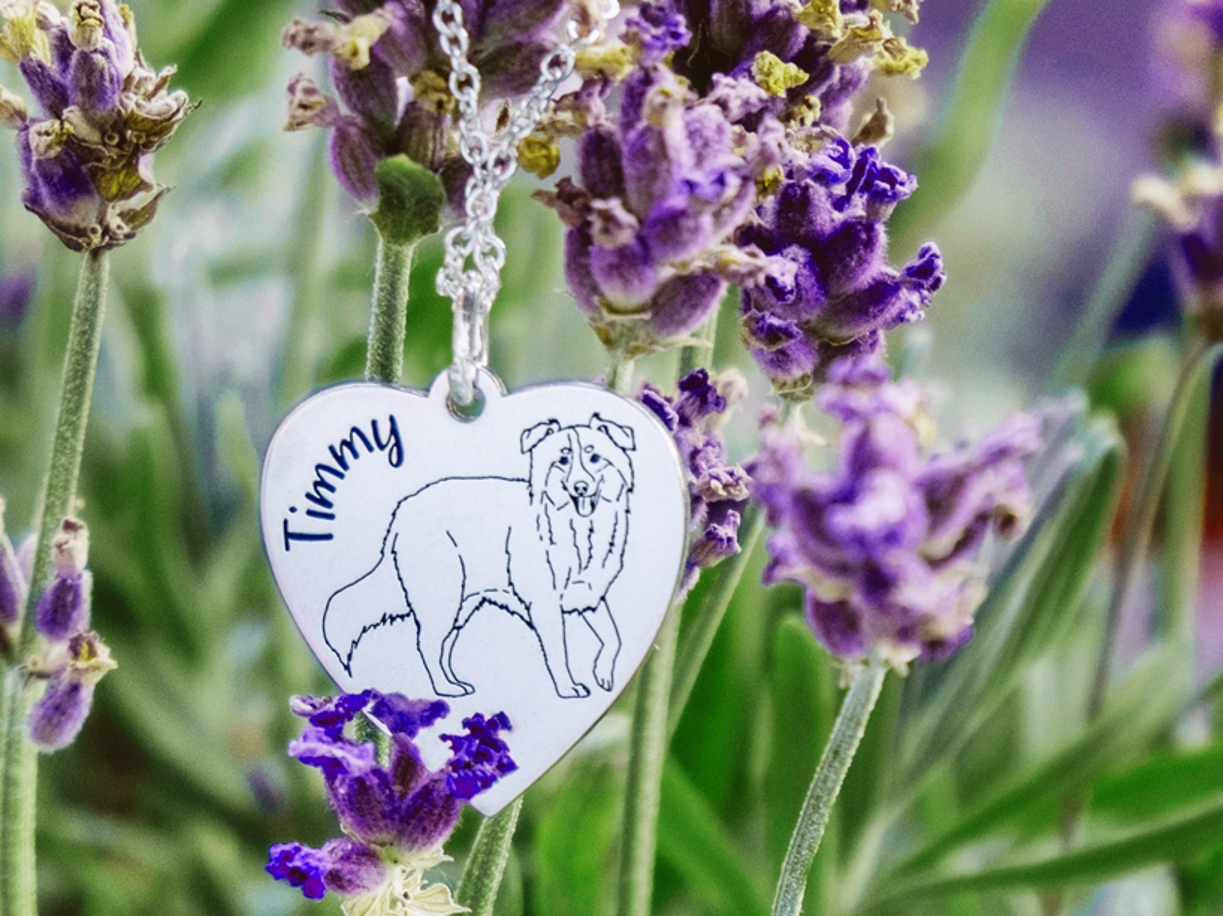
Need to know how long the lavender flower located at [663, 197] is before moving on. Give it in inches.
0.8 inches

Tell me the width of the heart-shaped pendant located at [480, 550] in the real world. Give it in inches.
0.9 inches

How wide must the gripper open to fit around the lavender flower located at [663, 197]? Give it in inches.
0.5 inches

